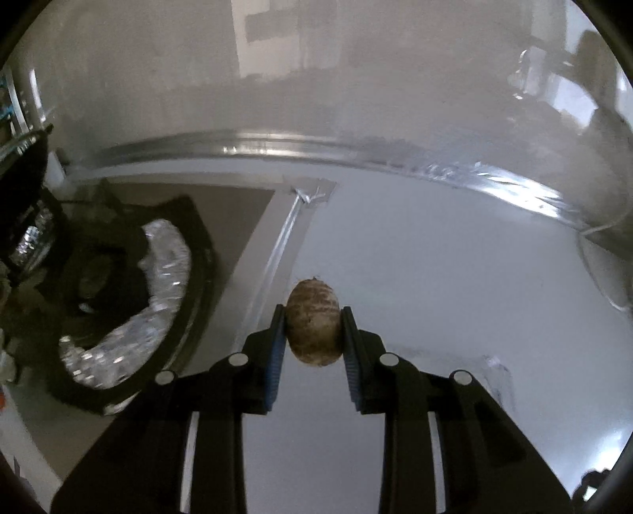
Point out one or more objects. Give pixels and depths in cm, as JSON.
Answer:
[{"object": "gas stove burner", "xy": [130, 300], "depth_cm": 13.7}, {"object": "white counter", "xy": [436, 277], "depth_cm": 18.4}]

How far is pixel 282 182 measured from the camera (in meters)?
0.256

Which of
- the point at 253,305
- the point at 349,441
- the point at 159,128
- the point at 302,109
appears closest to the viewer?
the point at 349,441

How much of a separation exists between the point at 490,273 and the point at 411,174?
15.0 centimetres

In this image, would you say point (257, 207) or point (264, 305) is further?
point (257, 207)

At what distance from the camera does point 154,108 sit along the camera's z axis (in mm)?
266

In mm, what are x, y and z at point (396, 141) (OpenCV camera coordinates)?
(101, -139, 255)

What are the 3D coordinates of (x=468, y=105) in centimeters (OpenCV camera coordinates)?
(17.3, -16.9, 18.9)

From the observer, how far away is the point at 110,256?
6.12 inches

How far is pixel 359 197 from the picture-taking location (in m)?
0.246

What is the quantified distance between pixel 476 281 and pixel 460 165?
6.29 inches

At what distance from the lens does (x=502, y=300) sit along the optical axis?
0.166m

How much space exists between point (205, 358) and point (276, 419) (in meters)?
0.062

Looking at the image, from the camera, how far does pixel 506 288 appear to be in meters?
0.173

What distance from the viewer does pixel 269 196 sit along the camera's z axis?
0.772ft

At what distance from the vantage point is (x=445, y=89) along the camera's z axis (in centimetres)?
18.5

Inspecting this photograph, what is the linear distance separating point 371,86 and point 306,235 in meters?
0.179

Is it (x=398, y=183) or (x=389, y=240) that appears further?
(x=398, y=183)
